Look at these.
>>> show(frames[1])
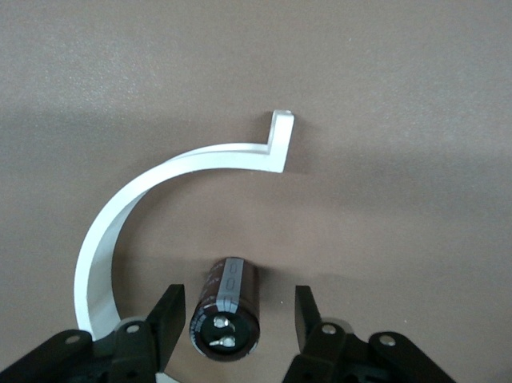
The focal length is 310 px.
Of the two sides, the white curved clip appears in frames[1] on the left.
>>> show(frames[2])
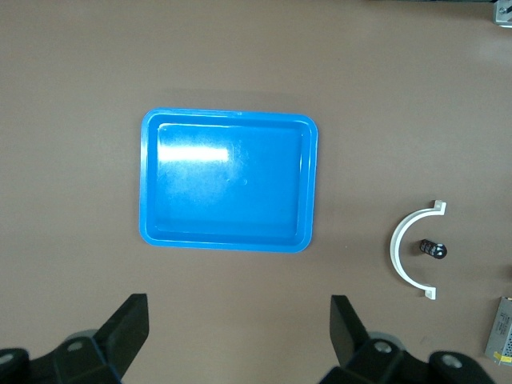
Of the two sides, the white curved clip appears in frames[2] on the right.
